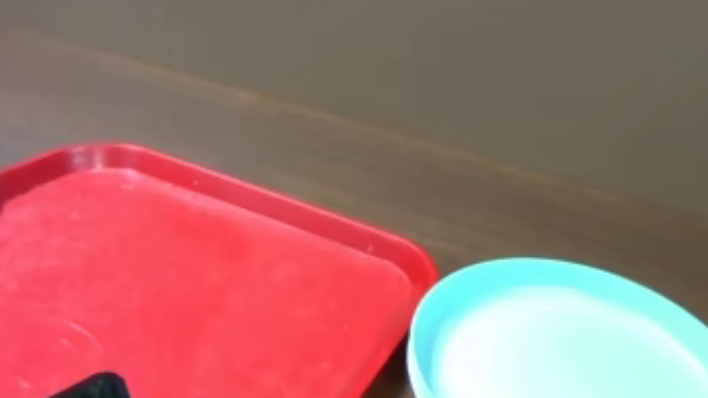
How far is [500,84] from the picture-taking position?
0.612m

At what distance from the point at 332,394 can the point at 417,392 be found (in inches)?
1.77

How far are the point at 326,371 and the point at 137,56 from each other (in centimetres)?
53.5

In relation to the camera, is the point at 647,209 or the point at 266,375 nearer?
the point at 266,375

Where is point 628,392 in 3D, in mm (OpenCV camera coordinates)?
(146, 103, 355)

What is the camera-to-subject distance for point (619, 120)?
578 millimetres

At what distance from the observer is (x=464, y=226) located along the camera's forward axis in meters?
0.508

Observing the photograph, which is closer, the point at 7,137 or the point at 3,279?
the point at 3,279

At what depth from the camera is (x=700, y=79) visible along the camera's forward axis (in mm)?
533

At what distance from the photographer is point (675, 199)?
585 mm

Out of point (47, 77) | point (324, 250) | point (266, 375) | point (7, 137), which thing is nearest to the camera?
point (266, 375)

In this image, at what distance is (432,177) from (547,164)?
127 millimetres

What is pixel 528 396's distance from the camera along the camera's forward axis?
347 millimetres

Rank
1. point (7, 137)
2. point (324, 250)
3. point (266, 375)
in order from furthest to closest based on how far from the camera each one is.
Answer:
point (7, 137)
point (324, 250)
point (266, 375)

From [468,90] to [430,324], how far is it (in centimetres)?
31.2

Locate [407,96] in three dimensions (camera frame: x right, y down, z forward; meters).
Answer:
(0.053, -0.098, 0.660)

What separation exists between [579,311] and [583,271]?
27 mm

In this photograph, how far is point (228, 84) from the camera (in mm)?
749

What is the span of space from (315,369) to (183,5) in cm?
48.8

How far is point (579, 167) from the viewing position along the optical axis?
61.2 cm

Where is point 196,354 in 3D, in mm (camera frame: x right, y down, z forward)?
(-76, 77, 366)

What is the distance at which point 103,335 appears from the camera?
1.231 ft

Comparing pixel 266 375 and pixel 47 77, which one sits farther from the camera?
pixel 47 77
